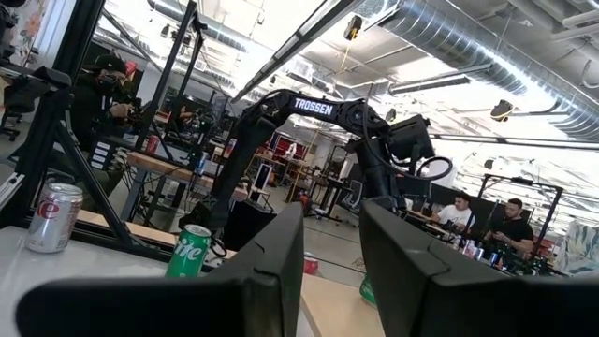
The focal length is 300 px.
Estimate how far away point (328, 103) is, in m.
0.633
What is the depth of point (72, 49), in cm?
61.5
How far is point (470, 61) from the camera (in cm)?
303.9
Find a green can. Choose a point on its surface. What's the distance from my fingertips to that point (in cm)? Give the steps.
Where the fingertips would meet: at (327, 219), depth ≈ 10.9 cm
Green can: at (192, 247), depth ≈ 60.3 cm
Forward = object depth − fingertip depth = 60.3 − 10.9 = 49.4 cm
Right of the fingertips ≈ -22.3 cm
Down from the fingertips ≈ 14.1 cm
Straight-line distance = √(forward² + right² + down²) = √(49.4² + (-22.3)² + 14.1²) = 56.0 cm
